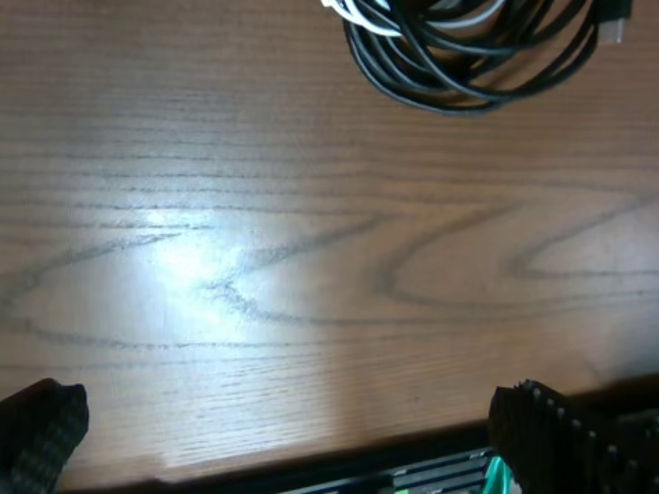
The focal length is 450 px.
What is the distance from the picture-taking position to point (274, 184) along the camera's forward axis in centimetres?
22.2

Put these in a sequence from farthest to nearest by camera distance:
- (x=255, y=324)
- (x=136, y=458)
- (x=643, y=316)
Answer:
1. (x=643, y=316)
2. (x=136, y=458)
3. (x=255, y=324)

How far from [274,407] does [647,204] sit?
11.22 inches

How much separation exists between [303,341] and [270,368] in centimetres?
2.9

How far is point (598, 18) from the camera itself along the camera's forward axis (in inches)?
7.06

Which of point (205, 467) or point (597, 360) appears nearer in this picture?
point (205, 467)

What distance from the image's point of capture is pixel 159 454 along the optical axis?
291 millimetres

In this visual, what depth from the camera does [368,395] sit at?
0.33 meters

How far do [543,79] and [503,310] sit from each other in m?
0.17

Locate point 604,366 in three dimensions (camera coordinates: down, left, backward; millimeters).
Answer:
(103, -236, -406)

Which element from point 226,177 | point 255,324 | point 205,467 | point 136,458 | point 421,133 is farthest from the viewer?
point 205,467

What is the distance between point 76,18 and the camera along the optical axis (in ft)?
0.53

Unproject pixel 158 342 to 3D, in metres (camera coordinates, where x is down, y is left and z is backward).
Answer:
(0.054, 0.097, -0.246)

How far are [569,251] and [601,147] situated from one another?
0.07 meters

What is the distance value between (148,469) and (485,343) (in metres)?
0.25

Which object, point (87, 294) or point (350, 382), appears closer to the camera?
point (87, 294)

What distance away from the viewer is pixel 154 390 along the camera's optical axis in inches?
10.33

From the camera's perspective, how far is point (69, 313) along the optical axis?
0.720 ft

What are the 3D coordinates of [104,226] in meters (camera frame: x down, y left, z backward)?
(-0.010, 0.106, -0.204)

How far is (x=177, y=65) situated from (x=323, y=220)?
4.10 inches

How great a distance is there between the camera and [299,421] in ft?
1.04

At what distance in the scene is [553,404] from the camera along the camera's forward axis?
0.08 m

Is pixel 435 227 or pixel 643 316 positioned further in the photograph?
pixel 643 316
